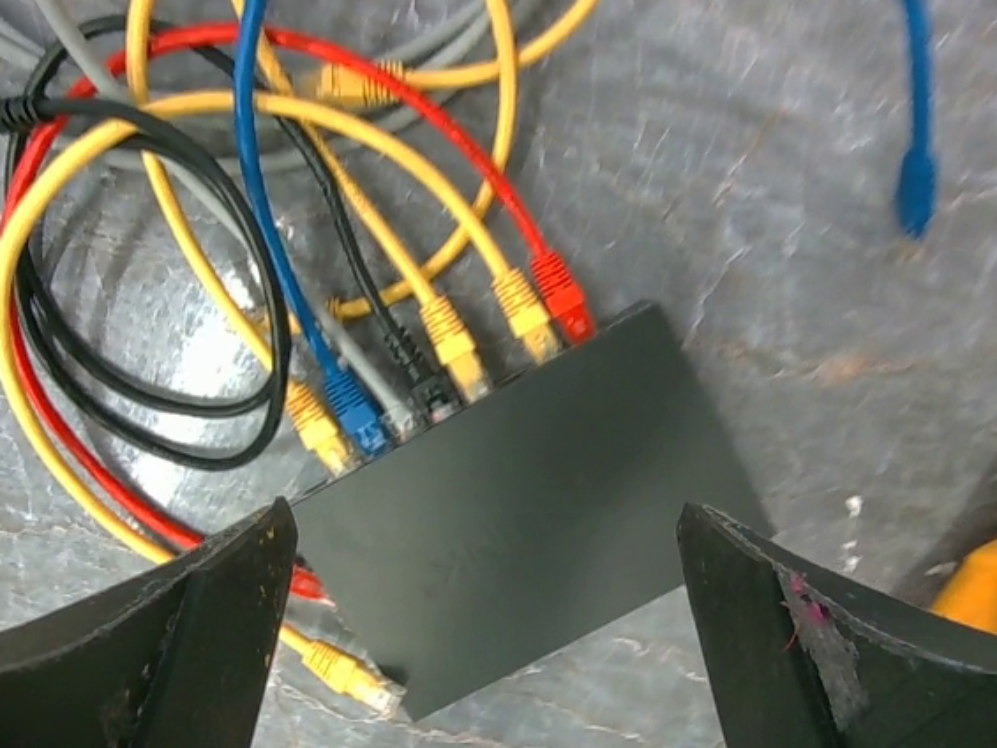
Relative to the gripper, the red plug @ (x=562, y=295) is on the right.
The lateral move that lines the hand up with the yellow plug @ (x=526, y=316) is 1.4 centimeters right.
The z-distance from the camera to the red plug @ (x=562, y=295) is 24.8 centimeters.
